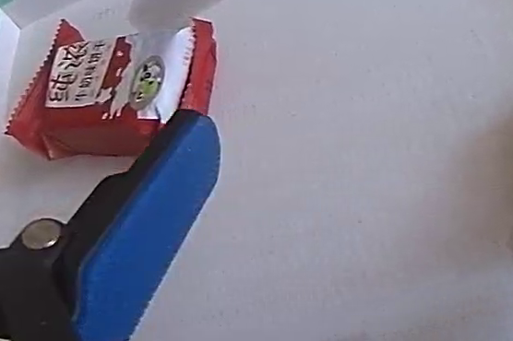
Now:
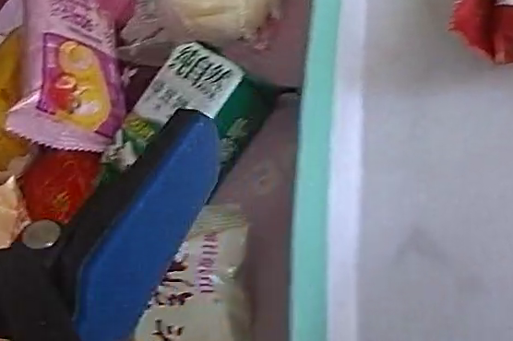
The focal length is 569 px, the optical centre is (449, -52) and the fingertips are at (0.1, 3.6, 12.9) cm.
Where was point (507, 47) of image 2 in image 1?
[54, 144]
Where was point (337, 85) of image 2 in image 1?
out of view
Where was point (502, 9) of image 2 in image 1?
[47, 111]
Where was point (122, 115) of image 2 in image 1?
out of view
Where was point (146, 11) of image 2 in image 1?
out of view
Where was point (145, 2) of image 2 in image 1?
out of view
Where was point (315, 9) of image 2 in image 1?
out of view
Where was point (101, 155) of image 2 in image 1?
out of view
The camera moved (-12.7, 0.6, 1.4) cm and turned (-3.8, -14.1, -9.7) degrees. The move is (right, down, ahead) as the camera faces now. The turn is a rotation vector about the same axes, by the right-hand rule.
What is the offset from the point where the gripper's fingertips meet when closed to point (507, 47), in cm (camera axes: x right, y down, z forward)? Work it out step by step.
Same point in image 1: (54, 144)
Lens distortion: too large to triangulate
Estimated depth ≈ 18.4 cm
Right of the camera = (x - centre x) × depth / focal length = (507 - 449) × 18.4 / 569 = 1.9 cm
Down from the camera = (y - centre y) × depth / focal length = (47 - (-52)) × 18.4 / 569 = 3.2 cm
Offset = (right, down, depth) - fingertips = (1.9, 3.2, 18.4) - (0.1, 3.6, 12.9) = (1.8, -0.4, 5.5) cm
Would the fingertips close on that exact spot? no
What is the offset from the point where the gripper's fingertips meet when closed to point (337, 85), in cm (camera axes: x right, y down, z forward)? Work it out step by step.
Same point in image 1: out of view, so can't triangulate
Estimated depth ≈ 19.2 cm
Right of the camera ≈ -3.9 cm
Down from the camera ≈ 4.8 cm
Offset = (right, down, depth) - fingertips = (-3.9, 4.8, 19.2) - (0.1, 3.6, 12.9) = (-4.0, 1.2, 6.3) cm
Would the fingertips close on that exact spot? no
